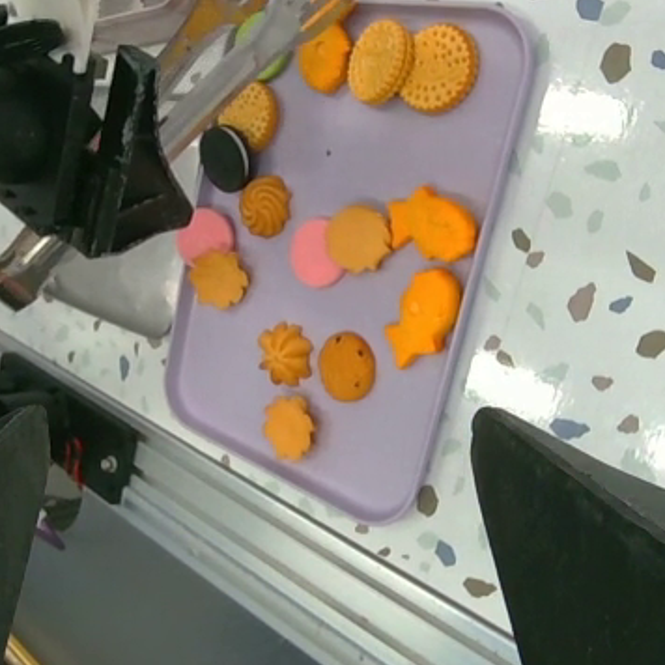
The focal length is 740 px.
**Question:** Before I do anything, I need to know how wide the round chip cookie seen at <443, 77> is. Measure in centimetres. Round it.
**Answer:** 4 cm

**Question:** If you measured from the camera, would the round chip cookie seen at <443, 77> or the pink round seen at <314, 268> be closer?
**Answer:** The round chip cookie

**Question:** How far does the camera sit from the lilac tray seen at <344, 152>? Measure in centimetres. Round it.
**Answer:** 46 cm

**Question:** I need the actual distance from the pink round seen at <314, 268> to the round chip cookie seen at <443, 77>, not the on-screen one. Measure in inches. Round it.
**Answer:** 5 in

